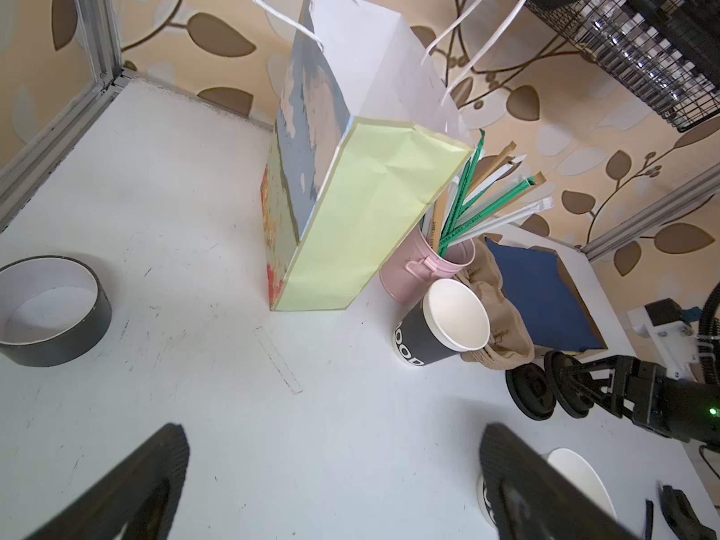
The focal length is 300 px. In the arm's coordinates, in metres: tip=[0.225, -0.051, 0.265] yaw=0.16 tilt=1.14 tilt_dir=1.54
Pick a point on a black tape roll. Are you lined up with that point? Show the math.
Black tape roll: pixel (38, 308)
Spot straight below the gripper: (228, 488)
Offset right in the image ≈ -0.212 m
Offset up in the image ≈ 0.137 m
Image right, in the arm's axes = (cos(yaw), sin(yaw)) = (cos(0.16), sin(0.16)) = (0.987, 0.159)
Image up, in the arm's axes = (-sin(yaw), cos(yaw)) = (-0.159, 0.987)
Move = offset right × image right + offset up × image up = -0.212 × (0.987, 0.159) + 0.137 × (-0.159, 0.987) = (-0.231, 0.102) m
New position = tip + move = (0.225, -0.051) + (-0.231, 0.102) = (-0.006, 0.051) m
Distance to move = √((-0.231)² + 0.102²) = 0.253 m
Lined up (within 0.02 m)? 0.253 ≥ 0.02, so no
